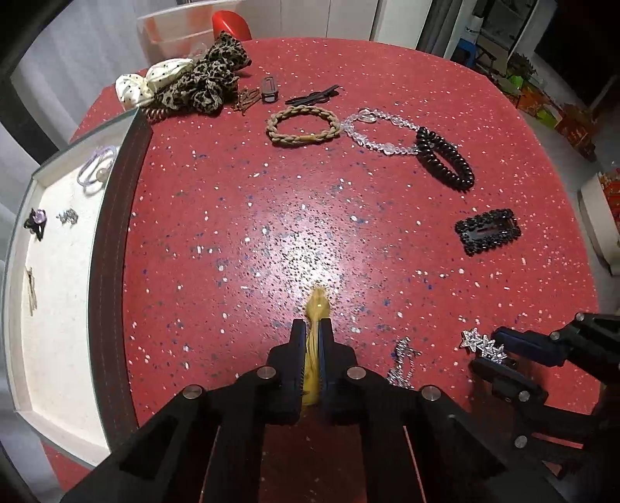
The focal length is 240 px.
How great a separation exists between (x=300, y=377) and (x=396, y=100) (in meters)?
0.263

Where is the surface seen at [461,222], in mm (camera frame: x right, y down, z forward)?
(112, -31, 153)

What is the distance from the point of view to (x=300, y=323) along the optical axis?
11.3cm

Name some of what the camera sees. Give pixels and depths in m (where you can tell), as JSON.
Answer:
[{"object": "clear plastic bin", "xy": [181, 30]}, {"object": "round red speckled table", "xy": [271, 216], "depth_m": 0.149}, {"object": "lilac hair tie", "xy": [95, 172]}, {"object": "bead", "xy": [317, 309], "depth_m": 0.128}]

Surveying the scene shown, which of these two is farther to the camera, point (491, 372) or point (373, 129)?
point (373, 129)

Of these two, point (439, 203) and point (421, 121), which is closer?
point (439, 203)

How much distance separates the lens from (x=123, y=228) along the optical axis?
0.439ft

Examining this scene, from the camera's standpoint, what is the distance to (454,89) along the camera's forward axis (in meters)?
0.230

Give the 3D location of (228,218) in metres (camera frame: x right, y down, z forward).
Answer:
(-0.054, -0.030, 0.147)

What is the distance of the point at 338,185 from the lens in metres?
0.159

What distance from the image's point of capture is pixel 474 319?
0.136 m

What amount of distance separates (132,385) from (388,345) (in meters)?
0.168

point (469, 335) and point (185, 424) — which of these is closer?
point (185, 424)

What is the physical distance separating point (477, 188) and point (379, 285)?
0.456 ft

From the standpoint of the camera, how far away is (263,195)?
0.503ft

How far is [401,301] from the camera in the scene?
0.451ft

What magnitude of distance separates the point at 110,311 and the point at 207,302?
6.9cm

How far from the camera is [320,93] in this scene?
186 millimetres
